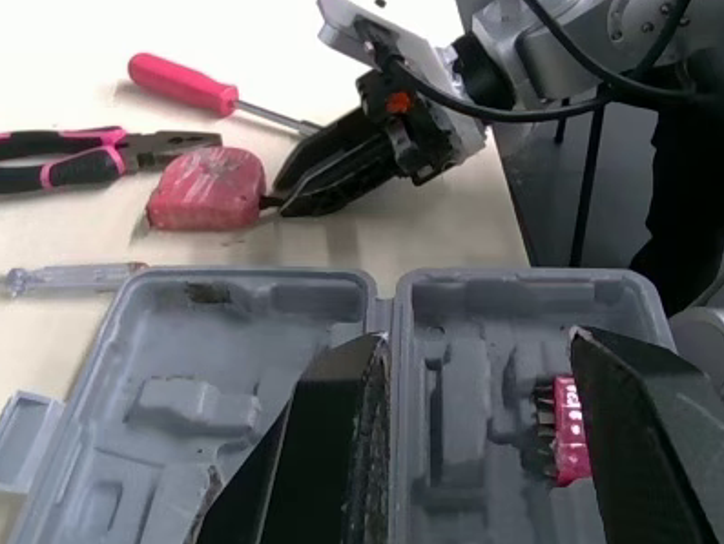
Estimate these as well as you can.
**Question:** Let me know the depth of the spot at [591, 28]. Give it in m. Return JSON.
**Answer:** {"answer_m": 0.317}

**Question:** I'm trying to figure out if the spot at [341, 318] or the spot at [504, 508] is closer to the camera. Which? Return JSON.
**Answer:** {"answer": "spot at [504, 508]"}

**Question:** please estimate depth for the spot at [81, 139]
Give it in m. Return JSON.
**Answer:** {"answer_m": 0.433}

**Question:** farther from camera: the spot at [558, 413] or the spot at [424, 161]? Return JSON.
**Answer:** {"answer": "spot at [424, 161]"}

**Question:** Range to the spot at [529, 311]? Give it in m. Return JSON.
**Answer:** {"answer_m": 0.324}

**Question:** What's the straight distance from the spot at [529, 311] over to the spot at [81, 139]? Give it in m. Return JSON.
**Answer:** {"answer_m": 0.282}

**Question:** Calculate the distance from the spot at [424, 161] to the spot at [341, 318]. Give it in m. Return JSON.
**Answer:** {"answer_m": 0.092}

